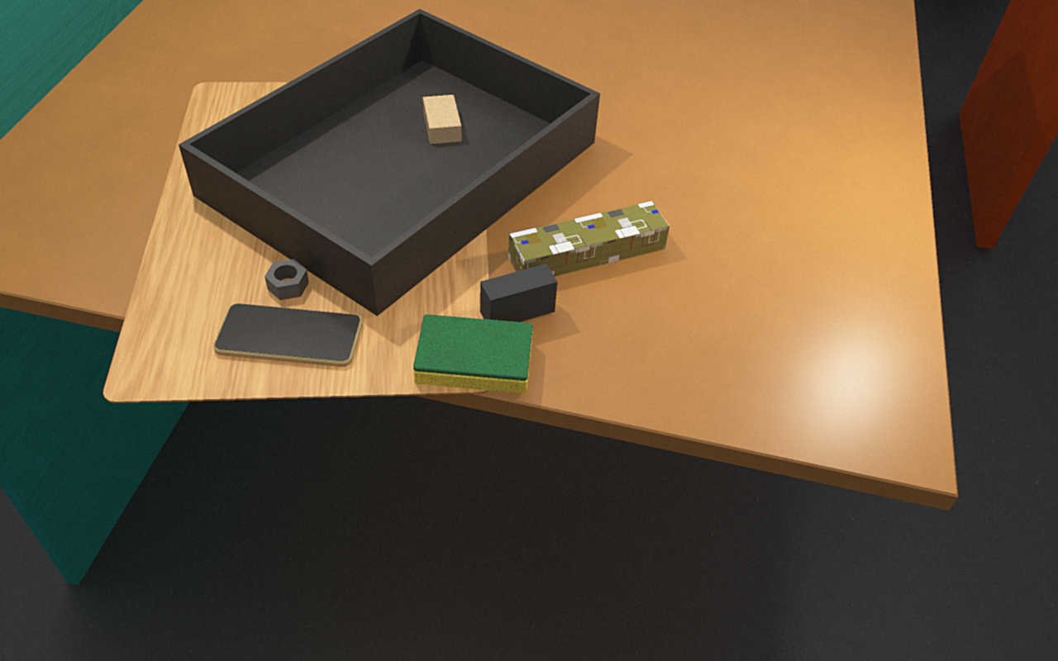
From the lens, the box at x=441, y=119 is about 118.4cm away.
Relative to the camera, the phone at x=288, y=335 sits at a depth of 96.0cm.
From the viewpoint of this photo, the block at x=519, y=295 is 96.5cm away.
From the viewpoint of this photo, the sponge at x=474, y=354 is 92.9cm away.
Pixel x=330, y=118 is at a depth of 121.7cm.
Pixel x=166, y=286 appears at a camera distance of 100.9cm.
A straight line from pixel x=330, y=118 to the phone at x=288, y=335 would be 38.1cm long.
